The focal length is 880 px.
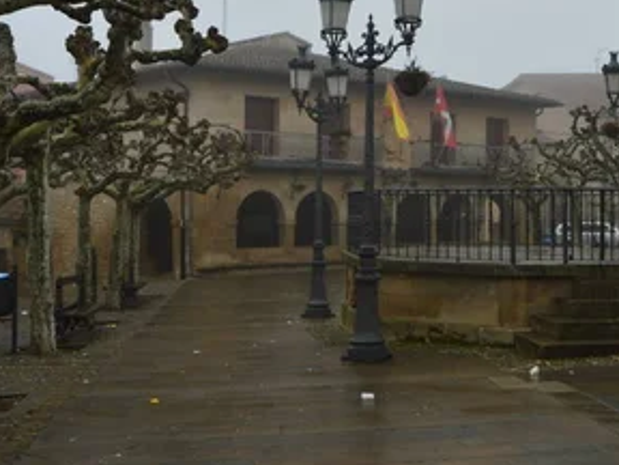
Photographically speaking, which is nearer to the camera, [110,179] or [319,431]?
[319,431]

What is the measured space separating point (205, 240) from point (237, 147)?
7.32 m

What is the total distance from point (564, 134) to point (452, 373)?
5995cm

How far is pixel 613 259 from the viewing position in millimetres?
11136

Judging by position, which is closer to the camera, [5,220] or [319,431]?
[319,431]

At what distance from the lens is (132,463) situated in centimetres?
612

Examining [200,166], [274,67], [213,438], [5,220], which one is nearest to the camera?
[213,438]

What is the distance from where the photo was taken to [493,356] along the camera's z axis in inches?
395

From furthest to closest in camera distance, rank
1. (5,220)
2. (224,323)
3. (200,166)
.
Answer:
(5,220) → (200,166) → (224,323)

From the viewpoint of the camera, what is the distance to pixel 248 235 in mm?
34367

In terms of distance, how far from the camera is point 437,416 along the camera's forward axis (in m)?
7.13

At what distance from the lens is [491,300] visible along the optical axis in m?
10.6

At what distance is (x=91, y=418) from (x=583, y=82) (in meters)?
68.8

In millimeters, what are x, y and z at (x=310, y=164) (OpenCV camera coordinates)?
(65, -2616, 34042)

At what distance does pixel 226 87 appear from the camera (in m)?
33.8

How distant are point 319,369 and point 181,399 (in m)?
1.83

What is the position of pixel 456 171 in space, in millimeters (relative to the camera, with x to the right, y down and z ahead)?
(6478, -2683, 38289)

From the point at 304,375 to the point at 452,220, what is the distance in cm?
394

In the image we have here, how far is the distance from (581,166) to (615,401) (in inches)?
822

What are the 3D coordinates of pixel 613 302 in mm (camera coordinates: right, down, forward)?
(3591, 833, 10207)

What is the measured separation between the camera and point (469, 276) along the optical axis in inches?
425

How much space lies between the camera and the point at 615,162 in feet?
77.5

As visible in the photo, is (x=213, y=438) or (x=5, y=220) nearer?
(x=213, y=438)
